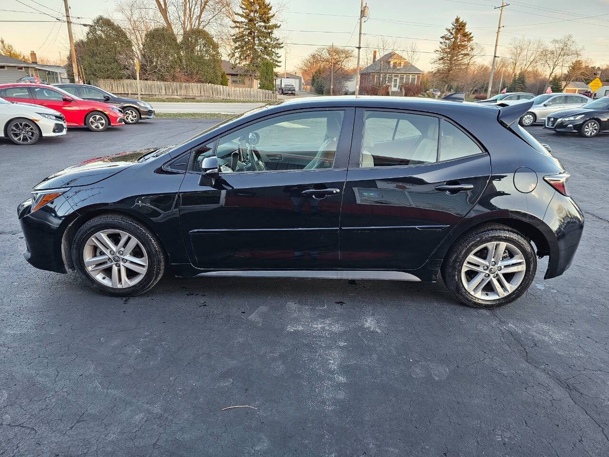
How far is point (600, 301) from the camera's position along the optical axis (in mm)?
3650

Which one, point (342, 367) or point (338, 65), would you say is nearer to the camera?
point (342, 367)

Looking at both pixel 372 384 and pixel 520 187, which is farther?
pixel 520 187

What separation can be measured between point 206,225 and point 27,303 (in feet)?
5.40

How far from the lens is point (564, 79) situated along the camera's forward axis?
7269cm

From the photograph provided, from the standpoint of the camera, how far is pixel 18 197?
21.2 feet

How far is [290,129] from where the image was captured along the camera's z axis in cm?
351

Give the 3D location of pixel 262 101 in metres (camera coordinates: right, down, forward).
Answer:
(-4.69, -14.13, 45.72)

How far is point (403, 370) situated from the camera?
269 cm

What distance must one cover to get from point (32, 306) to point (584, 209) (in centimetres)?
738

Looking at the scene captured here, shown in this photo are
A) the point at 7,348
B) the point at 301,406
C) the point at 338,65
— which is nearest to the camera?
the point at 301,406

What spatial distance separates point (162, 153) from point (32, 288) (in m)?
1.70

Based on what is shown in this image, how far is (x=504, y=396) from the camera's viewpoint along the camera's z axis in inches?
97.7

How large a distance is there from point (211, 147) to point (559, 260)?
3.04 metres

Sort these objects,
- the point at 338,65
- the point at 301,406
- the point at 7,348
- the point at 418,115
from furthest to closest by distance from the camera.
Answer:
1. the point at 338,65
2. the point at 418,115
3. the point at 7,348
4. the point at 301,406

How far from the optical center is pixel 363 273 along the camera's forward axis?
3.45m

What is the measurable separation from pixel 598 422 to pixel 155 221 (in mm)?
3248

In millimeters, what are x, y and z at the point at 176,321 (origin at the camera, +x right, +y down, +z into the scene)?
(-1004, 727, 3225)

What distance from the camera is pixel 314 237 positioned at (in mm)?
3334

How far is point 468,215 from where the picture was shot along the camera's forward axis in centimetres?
327

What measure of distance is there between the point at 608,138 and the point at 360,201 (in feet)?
55.4

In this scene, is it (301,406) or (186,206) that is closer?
(301,406)

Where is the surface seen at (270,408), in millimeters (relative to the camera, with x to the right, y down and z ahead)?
(-197, 1024, 2340)
